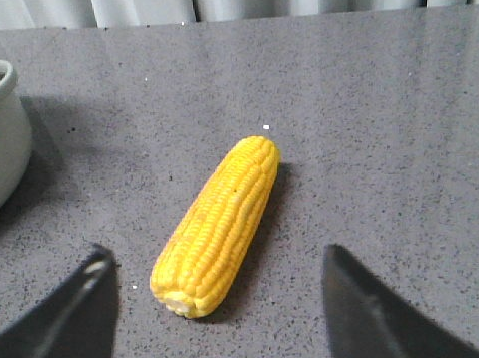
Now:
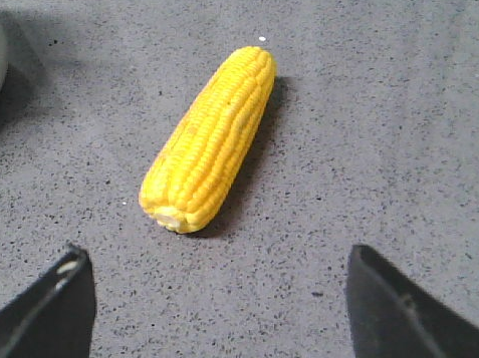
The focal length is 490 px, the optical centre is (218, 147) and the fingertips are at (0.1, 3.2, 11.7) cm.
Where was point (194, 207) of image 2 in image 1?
[202, 292]
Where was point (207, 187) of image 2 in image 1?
[215, 271]
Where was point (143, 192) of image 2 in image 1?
[153, 276]
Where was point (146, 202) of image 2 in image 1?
[156, 286]
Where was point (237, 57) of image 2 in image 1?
[243, 146]
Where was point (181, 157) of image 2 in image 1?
[190, 243]
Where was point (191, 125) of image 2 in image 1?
[200, 211]
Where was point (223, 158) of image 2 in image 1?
[230, 243]
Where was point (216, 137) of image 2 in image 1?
[224, 223]
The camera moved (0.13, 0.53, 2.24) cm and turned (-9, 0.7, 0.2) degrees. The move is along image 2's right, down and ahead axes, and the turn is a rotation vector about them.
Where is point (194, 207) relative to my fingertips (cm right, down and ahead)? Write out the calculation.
Match in image 1: (202, 292)
Lens distortion: small
Without the rotation = (202, 292) rotated by (9, -0.7, -0.2) degrees = (197, 211)
Shift in y = 211 − 207 = 4 px, too small to triangulate
Depth by eye ≈ 28.5 cm
Right of the camera = (x − centre x) × depth / focal length = (194 − 218) × 28.5 / 490 = -1.4 cm
Down from the camera = (y − centre y) × depth / focal length = (207 − 147) × 28.5 / 490 = 3.5 cm
Offset = (right, down, depth) − fingertips = (-1.4, 3.5, 28.5) − (0.1, 3.2, 11.7) = (-1.5, 0.3, 16.8) cm
Between the fingers? no
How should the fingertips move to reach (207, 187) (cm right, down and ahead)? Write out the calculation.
Match in image 1: (215, 271)
Lens distortion: small
Without the rotation = (215, 271) rotated by (9, -0.7, -0.2) degrees = (209, 192)
Shift in y = 192 − 187 = 5 px, too small to triangulate
Depth by eye ≈ 29.0 cm
Right of the camera = (x − centre x) × depth / focal length = (207 − 218) × 29.0 / 490 = -0.7 cm
Down from the camera = (y − centre y) × depth / focal length = (187 − 147) × 29.0 / 490 = 2.4 cm
Offset = (right, down, depth) − fingertips = (-0.7, 2.4, 29.0) − (0.1, 3.2, 11.7) = (-0.8, -0.8, 17.3) cm
Between the fingers? no
